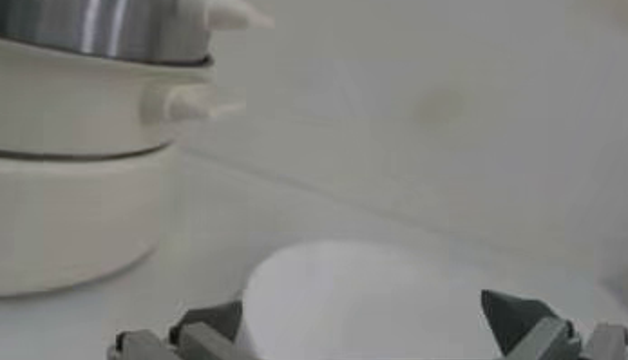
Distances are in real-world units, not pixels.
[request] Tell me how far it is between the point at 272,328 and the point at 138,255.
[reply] 11.7 centimeters.
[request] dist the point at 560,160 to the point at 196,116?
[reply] 49.6 centimeters.
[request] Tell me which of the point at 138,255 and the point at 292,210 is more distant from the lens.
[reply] The point at 292,210.
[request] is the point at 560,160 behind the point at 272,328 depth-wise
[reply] Yes.
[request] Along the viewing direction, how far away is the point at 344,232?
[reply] 61.9 centimeters.
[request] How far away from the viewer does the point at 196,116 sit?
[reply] 35.2 centimeters.
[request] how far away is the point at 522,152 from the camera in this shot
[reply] 69.5 centimeters.
